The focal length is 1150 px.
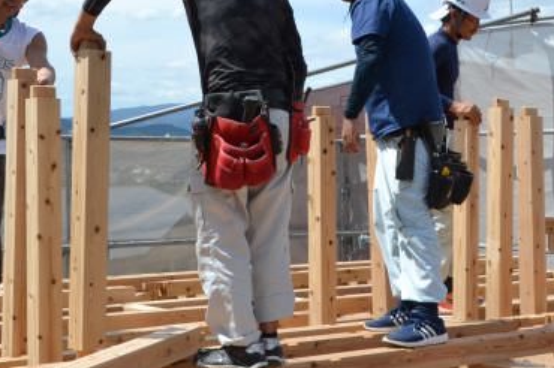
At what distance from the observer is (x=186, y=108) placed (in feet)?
47.1

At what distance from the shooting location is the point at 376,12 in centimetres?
485

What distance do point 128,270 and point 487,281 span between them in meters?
6.66

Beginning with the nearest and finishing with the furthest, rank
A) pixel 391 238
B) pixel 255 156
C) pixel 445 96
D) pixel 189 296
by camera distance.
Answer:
1. pixel 255 156
2. pixel 391 238
3. pixel 445 96
4. pixel 189 296

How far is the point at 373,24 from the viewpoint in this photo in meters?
4.83

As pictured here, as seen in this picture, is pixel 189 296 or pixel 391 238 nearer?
pixel 391 238

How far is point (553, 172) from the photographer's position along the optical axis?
39.7 ft

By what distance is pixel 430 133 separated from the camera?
195 inches

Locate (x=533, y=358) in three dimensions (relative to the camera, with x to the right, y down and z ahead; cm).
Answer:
(130, 88, 581)

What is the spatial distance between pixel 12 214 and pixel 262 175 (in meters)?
1.10

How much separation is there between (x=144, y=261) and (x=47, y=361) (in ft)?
25.7

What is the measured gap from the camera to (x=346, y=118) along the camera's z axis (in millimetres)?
5008

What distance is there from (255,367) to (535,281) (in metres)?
2.44

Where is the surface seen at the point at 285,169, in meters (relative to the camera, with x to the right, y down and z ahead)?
(0.03, -0.05, 4.32)

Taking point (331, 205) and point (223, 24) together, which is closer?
point (223, 24)

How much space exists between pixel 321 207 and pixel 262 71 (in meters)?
1.72

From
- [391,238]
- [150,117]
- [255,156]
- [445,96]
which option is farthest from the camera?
[150,117]

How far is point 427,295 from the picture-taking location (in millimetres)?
4906

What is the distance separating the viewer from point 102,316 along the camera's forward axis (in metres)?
4.36

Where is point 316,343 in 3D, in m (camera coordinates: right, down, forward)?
(0.17, 0.67, 4.86)

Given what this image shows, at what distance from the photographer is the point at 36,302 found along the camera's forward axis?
4325 millimetres

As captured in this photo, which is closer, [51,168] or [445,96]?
[51,168]

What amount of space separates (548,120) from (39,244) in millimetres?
8786
